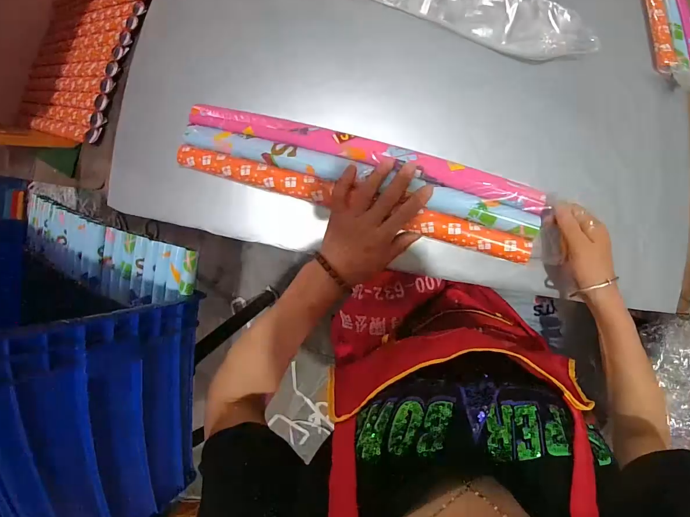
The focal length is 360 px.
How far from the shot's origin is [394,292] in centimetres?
50.4

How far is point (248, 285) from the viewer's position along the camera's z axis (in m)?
1.09

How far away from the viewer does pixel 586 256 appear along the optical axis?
0.30m

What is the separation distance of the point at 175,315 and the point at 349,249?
0.34 m

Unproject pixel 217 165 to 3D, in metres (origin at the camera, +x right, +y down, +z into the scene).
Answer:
(-0.169, -0.117, 0.435)

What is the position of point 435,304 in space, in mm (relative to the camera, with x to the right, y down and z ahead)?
(131, 68, 511)

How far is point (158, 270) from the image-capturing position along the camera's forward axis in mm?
575

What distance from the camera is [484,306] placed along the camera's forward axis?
0.51m

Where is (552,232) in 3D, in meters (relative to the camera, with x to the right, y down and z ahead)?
(0.225, -0.027, 0.342)

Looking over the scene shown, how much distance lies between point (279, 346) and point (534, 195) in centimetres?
32.4

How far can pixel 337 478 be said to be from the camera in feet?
0.73

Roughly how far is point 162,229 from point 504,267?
1117 millimetres

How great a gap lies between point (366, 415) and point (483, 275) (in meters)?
0.24

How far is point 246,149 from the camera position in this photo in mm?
426

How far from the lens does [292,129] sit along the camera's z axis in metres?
0.40

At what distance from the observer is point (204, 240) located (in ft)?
3.66
